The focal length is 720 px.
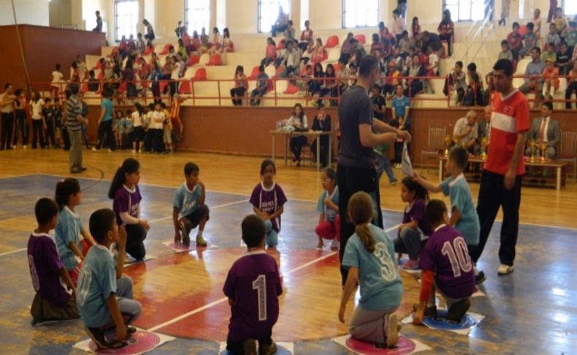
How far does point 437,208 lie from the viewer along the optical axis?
17.6ft

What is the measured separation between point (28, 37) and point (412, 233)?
22683mm

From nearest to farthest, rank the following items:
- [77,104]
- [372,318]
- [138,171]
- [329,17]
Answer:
[372,318]
[138,171]
[77,104]
[329,17]

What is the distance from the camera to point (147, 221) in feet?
31.5

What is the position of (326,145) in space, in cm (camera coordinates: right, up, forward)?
(90, 75, 1689)

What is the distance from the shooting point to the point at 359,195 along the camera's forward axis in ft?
16.3

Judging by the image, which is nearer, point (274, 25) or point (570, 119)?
point (570, 119)

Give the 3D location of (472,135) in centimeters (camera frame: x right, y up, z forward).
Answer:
(375, 86, 1462)

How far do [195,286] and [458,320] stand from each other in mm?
2316

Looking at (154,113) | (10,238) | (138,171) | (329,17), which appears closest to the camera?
(138,171)

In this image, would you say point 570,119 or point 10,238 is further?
point 570,119

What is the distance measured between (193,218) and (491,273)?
3312mm

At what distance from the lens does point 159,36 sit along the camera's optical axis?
29625mm

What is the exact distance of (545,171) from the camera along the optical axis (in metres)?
14.0

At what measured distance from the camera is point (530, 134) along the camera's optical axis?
14367 mm

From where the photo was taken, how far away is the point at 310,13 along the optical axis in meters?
25.6

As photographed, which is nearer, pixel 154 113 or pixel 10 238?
pixel 10 238

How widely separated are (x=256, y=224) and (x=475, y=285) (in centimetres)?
274

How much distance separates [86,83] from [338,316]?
21.7m

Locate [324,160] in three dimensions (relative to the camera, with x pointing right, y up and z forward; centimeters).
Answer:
(86, 40, 1708)

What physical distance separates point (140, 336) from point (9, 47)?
23833 mm

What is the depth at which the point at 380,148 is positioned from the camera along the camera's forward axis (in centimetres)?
1419

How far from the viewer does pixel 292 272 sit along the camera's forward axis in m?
6.82
